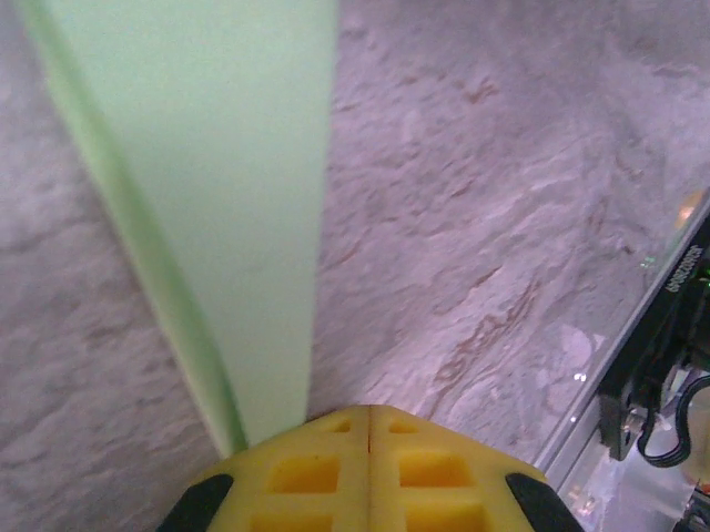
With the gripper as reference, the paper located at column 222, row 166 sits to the left.
